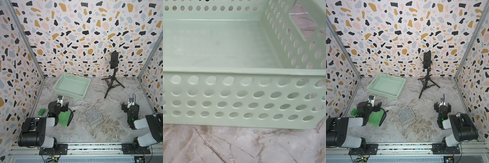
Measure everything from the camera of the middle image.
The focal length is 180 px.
Estimate how far from the lens the basket at x=167, y=100 is.
1: 13.5 inches
2: 6.3 inches
3: 2.9 inches
4: 29.1 inches
2: 6.3 inches

Hey, which is nearer the camera, the spot at x=272, y=26 or the spot at x=205, y=160?
1: the spot at x=272, y=26
2: the spot at x=205, y=160
2: the spot at x=205, y=160

So how far away from us is the spot at x=164, y=29 in this picture?
1: 57.0 inches
2: 12.2 inches
3: 26.3 inches
4: 123.4 inches
2: 12.2 inches

What's the camera depth reading for the spot at x=221, y=7?
1: 27.4 inches
2: 14.0 inches
2: 14.0 inches

If I'm looking through this camera, how far away is the spot at x=263, y=96?
1: 7.1 inches
2: 3.4 inches
1: 7.1 inches

What's the distance to the spot at x=276, y=19 from the camera position?
1: 23.6 inches
2: 7.5 inches
3: 4.2 inches
4: 13.2 inches
4: 13.2 inches

Using depth, how far is the spot at x=221, y=7 from the basket at x=167, y=100?
1: 20.7 inches
2: 9.4 inches
2: 9.4 inches

Is the camera more than 20 inches away from the spot at x=219, y=33?
1: No
2: Yes
1: No

